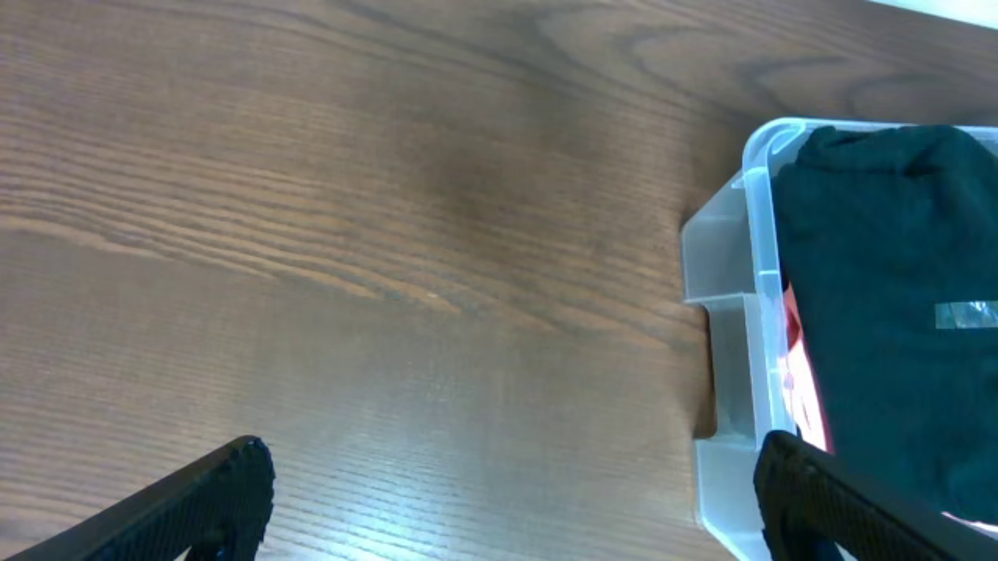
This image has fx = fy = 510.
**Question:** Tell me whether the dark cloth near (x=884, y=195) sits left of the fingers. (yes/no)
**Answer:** No

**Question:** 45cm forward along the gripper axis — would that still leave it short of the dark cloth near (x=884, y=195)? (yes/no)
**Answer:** No

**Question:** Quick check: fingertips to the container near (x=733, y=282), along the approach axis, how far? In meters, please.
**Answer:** 0.203m

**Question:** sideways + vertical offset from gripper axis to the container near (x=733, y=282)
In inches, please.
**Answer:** 5.5in right; 2.5in down

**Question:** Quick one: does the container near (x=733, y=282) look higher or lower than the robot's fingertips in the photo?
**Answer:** Higher

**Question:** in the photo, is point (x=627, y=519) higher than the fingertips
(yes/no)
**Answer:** No

